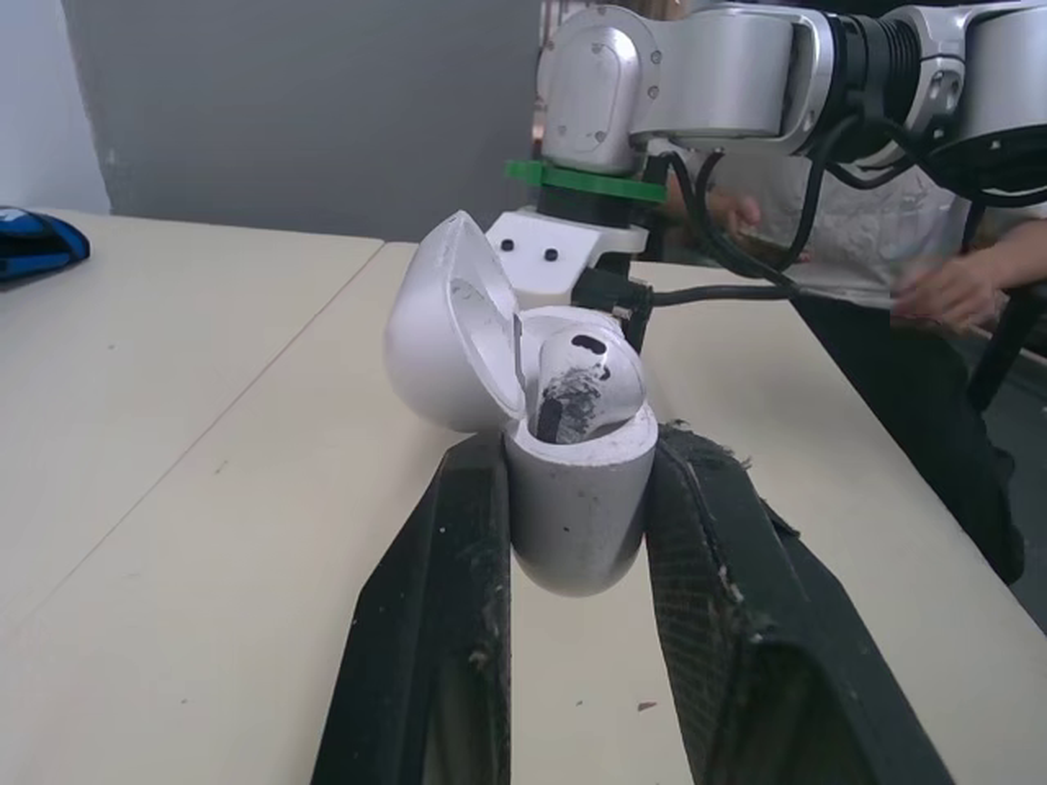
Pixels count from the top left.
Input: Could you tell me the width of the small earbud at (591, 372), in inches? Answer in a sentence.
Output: The width across the small earbud at (591, 372) works out to 0.5 inches.
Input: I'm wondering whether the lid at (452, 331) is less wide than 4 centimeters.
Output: Yes.
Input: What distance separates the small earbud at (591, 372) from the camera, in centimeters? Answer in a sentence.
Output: The small earbud at (591, 372) lies at roughly 8.2 centimeters from the camera.
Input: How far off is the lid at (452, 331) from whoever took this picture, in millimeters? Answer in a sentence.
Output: In this image, the depth of the lid at (452, 331) is roughly 89 millimeters.
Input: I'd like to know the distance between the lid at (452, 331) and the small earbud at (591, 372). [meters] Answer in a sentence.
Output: The small earbud at (591, 372) lies at a distance from the lid at (452, 331) of about 0.021 meters.
